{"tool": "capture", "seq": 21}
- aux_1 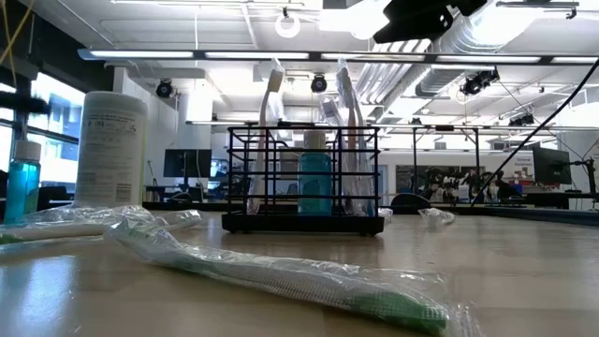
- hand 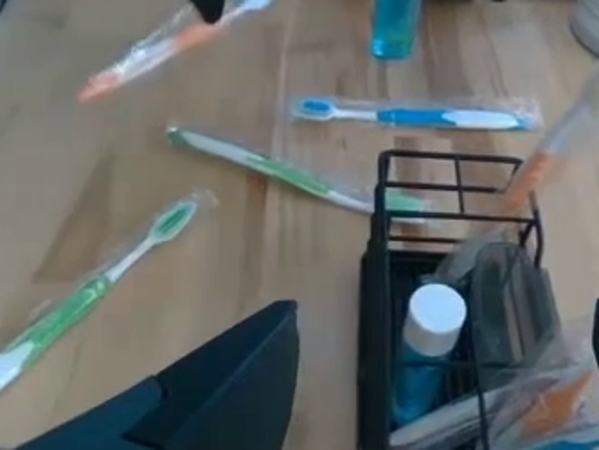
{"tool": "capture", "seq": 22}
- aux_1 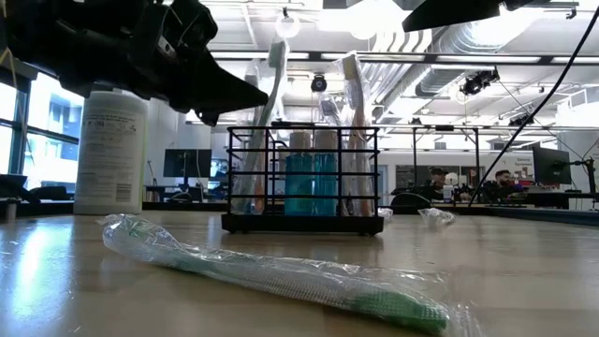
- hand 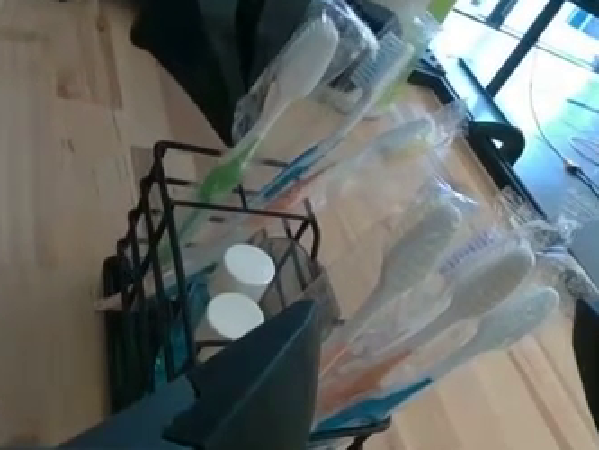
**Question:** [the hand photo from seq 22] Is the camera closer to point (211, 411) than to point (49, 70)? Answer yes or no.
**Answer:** Yes

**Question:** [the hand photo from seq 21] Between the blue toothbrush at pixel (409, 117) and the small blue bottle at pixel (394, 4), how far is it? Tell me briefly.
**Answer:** Straight line: 3.7 inches.

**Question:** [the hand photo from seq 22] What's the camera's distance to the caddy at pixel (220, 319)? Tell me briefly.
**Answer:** I'd say 8.8 inches.

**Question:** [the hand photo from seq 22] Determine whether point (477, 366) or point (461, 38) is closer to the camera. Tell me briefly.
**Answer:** Point (477, 366) is nearer.

